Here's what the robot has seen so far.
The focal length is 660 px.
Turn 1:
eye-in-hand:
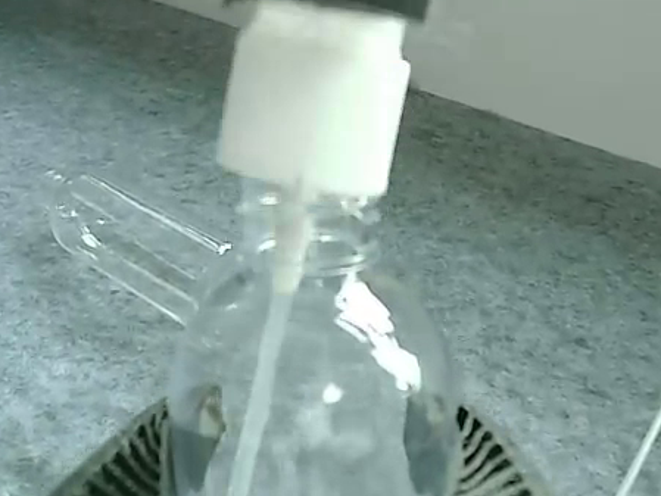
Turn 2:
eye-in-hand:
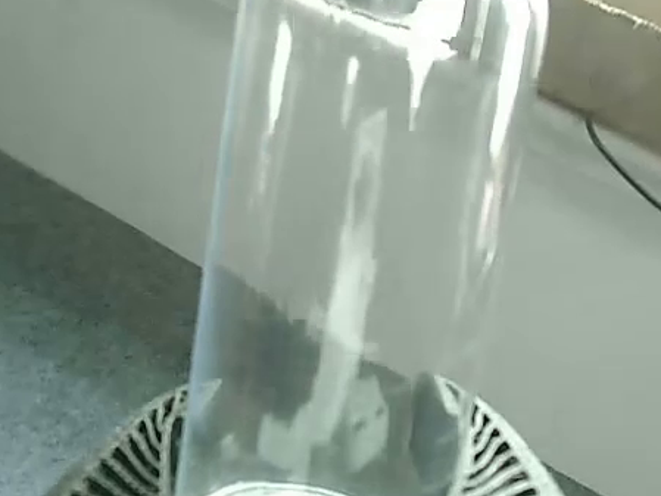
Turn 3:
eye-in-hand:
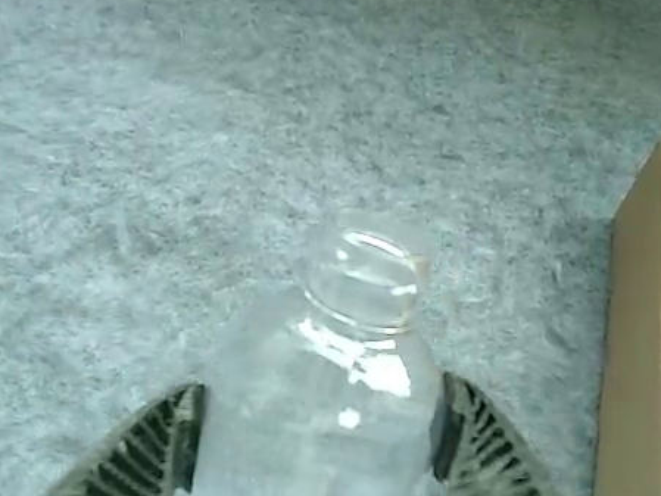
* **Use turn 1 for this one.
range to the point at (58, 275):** 0.289 meters.
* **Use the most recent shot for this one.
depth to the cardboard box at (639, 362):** 0.191 meters.
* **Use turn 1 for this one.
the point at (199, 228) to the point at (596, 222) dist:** 0.211 meters.
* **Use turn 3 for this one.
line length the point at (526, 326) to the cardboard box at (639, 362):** 0.042 meters.
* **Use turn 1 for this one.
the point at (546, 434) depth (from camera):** 0.245 meters.
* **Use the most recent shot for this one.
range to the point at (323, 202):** 0.249 meters.
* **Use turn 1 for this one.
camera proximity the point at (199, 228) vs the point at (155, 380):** The point at (155, 380).
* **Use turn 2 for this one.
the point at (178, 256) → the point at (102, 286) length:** 0.079 meters.
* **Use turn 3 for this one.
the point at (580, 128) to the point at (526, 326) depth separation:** 0.066 meters.
